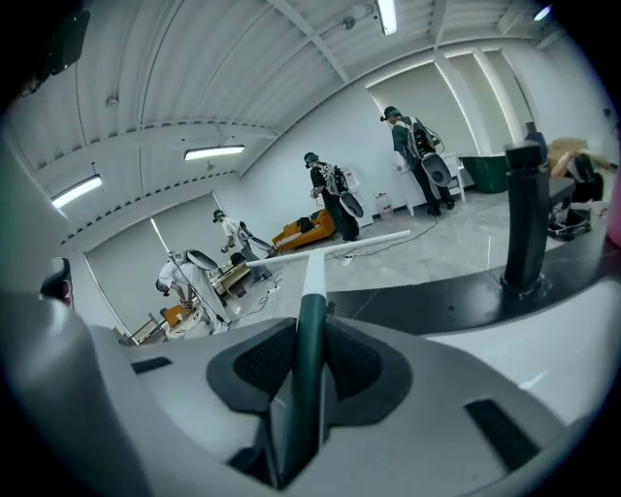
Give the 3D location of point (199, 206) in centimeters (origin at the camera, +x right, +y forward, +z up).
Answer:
(-282.5, 313.3, 101.1)

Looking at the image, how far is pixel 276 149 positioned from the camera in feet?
10.10

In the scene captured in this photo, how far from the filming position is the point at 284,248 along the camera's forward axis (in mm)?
3635

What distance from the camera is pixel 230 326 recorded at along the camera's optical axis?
1.80 meters

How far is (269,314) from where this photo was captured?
1660mm

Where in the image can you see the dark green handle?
(309, 359)

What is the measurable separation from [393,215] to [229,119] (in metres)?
3.28

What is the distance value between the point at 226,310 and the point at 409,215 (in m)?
3.66

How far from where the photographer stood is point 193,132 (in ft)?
4.52

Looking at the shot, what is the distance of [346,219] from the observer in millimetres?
2143

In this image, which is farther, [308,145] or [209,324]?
[308,145]

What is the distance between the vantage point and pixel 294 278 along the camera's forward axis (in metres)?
2.24

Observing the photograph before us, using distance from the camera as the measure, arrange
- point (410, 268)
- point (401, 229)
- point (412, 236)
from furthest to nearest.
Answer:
point (401, 229) > point (412, 236) > point (410, 268)

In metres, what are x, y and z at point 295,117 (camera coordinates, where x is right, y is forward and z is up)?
(-0.299, 2.380, 2.580)

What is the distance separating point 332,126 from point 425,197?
6.961ft

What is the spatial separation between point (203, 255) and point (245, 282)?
1.60m

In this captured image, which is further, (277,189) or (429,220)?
(277,189)

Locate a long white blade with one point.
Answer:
[330,249]

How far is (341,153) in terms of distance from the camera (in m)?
2.54
